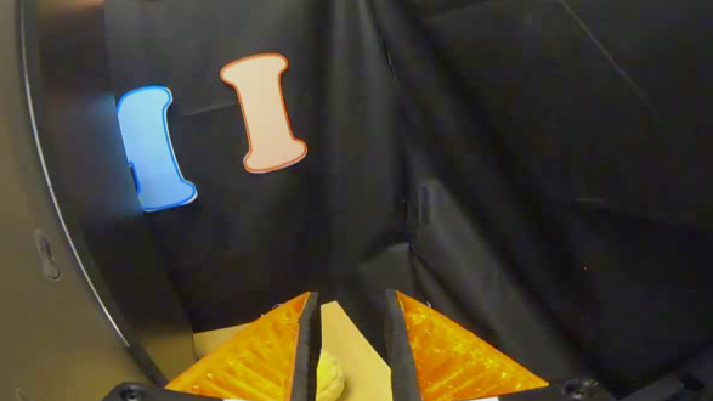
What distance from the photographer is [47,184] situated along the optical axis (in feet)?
0.89

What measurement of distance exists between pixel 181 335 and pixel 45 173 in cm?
41.9

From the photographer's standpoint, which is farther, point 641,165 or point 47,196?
point 641,165

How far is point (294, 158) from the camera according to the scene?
36.91 inches

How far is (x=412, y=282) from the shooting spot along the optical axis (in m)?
1.01

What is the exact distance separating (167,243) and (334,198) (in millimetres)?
446

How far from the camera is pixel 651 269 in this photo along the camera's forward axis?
1.446 feet

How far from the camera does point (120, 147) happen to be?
53.0 centimetres

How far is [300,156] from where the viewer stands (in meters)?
0.94

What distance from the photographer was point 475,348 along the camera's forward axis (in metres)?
0.11

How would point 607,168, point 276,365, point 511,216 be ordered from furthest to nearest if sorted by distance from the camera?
point 511,216 → point 607,168 → point 276,365

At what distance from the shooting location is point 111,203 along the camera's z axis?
0.43m

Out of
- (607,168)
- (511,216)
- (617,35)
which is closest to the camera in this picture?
(617,35)

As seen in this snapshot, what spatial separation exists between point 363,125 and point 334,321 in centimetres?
54.6

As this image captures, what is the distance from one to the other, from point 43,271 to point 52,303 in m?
0.03

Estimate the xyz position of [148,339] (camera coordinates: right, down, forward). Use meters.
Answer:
(-0.241, 0.200, 0.392)

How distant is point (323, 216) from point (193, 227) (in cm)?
33.9

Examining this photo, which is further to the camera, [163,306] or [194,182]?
[194,182]

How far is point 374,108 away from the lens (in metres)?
0.93

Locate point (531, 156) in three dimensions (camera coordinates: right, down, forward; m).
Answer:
(0.288, -0.073, 0.592)

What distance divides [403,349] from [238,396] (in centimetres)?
5.0

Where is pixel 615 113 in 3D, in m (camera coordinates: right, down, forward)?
(0.337, -0.111, 0.414)

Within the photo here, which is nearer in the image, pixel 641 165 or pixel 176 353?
pixel 641 165
